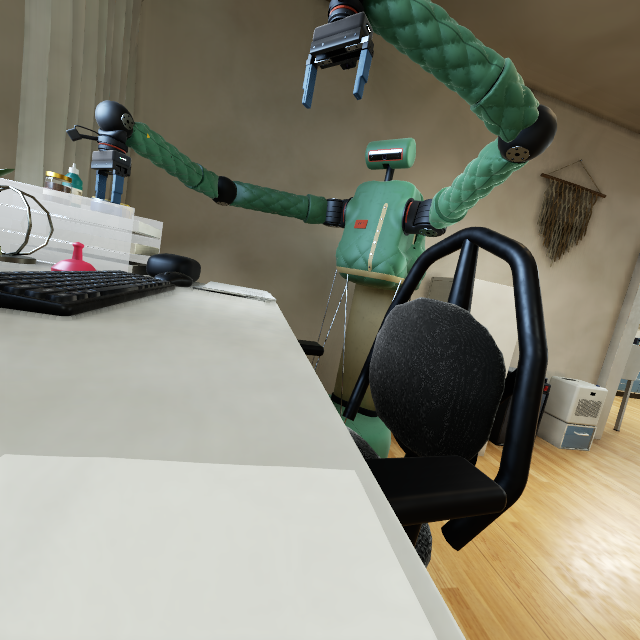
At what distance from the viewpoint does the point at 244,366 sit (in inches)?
10.87

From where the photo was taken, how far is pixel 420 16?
55.9 cm

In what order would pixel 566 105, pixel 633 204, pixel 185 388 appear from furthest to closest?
pixel 633 204 > pixel 566 105 > pixel 185 388

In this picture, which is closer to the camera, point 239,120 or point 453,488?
point 453,488

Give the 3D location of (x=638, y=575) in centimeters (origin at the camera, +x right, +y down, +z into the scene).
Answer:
(123.2, 98.8, 114.8)

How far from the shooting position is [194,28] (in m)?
1.55

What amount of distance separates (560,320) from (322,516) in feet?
9.66

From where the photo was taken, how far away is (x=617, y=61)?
167.4 centimetres

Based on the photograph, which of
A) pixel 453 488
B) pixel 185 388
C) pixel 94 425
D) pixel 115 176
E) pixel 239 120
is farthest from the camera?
pixel 239 120

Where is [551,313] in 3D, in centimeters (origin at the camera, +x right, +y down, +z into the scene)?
(181.7, -5.1, 232.9)

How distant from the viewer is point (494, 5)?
4.932ft

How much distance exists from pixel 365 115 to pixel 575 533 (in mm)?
2397

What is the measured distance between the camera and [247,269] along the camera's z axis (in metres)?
1.81

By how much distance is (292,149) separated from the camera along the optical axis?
5.730 feet

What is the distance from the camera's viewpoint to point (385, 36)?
0.60 metres

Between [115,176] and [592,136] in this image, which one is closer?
[115,176]

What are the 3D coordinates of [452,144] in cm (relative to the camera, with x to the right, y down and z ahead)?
(86.6, -114.7, 193.9)

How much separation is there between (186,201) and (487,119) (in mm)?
1534

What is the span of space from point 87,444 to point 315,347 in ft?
2.33

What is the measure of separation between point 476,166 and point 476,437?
73.8cm

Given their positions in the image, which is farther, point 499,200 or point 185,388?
point 499,200

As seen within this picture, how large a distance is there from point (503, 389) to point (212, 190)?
1207 millimetres

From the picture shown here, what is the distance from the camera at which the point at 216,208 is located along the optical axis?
171.6 cm
